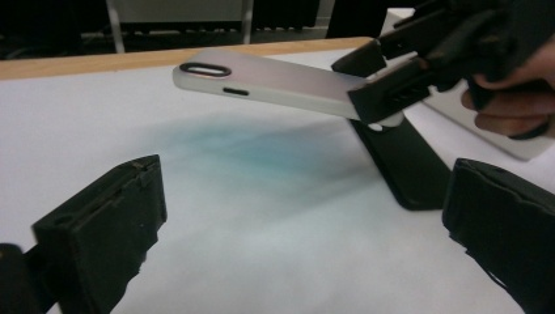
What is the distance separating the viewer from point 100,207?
62 mm

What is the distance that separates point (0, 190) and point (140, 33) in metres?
2.078

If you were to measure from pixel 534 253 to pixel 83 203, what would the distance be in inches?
3.97

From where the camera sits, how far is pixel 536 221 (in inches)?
2.48

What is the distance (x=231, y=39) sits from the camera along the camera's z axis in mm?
2130

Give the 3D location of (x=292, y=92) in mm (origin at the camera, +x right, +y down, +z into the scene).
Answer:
(9, -40, 173)

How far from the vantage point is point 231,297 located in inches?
6.68

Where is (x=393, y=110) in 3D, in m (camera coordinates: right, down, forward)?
(0.064, -0.026, 0.157)

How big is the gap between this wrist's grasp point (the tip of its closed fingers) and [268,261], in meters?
0.101

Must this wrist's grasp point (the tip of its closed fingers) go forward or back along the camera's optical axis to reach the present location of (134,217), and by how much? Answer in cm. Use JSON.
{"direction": "back", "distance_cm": 4.1}

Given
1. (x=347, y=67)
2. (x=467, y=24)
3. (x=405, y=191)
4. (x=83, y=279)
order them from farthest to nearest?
(x=405, y=191) > (x=347, y=67) > (x=467, y=24) > (x=83, y=279)

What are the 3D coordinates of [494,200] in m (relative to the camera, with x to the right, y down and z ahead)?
(0.056, 0.011, 0.072)

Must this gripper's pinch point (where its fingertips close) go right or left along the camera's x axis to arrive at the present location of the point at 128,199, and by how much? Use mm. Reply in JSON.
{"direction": "left", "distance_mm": 47}

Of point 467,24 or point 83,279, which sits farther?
point 467,24

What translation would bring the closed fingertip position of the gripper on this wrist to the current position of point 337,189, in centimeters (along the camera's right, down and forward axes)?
(4.4, 2.1, 14.1)

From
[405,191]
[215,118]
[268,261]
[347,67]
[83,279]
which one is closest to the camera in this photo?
[83,279]

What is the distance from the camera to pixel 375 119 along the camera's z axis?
0.525ft

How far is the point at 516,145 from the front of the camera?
1.112ft

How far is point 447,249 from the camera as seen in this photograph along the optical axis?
225mm

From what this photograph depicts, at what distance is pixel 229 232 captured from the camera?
203mm

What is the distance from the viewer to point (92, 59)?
0.397m

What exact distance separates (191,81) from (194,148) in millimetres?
103

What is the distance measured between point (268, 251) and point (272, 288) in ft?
0.084

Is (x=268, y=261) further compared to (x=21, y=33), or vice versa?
(x=21, y=33)

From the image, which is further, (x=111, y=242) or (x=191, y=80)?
(x=191, y=80)

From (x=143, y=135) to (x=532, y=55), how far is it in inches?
11.15
